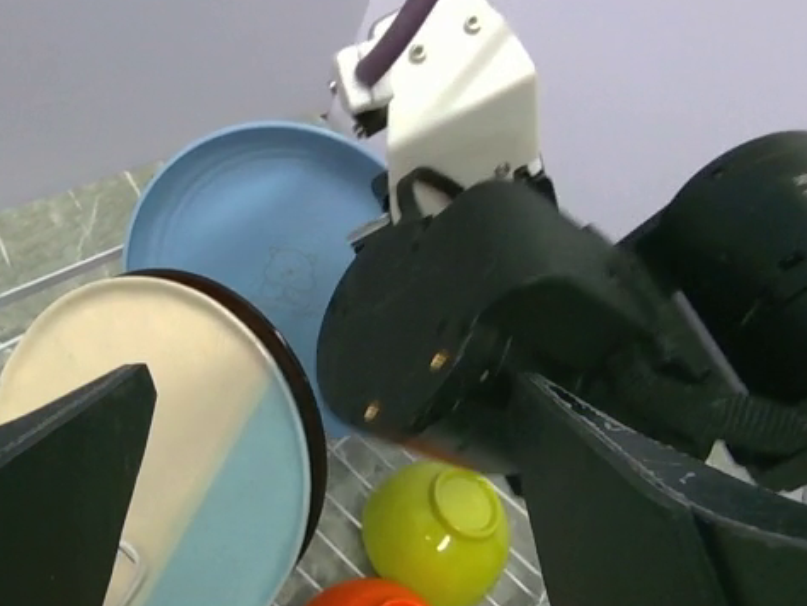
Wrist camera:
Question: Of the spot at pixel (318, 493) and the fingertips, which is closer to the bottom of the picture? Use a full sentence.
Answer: The spot at pixel (318, 493) is closer to the bottom edge than the fingertips.

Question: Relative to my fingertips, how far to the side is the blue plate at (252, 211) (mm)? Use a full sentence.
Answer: The left/right gap between the gripper fingers and the blue plate at (252, 211) measures 60 mm to the left.

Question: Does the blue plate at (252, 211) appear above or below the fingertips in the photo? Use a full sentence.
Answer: In the photo, the blue plate at (252, 211) is above the fingertips.

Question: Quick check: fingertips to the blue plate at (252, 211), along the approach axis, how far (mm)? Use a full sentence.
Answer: To be level with the blue plate at (252, 211), the gripper must still advance 225 mm.

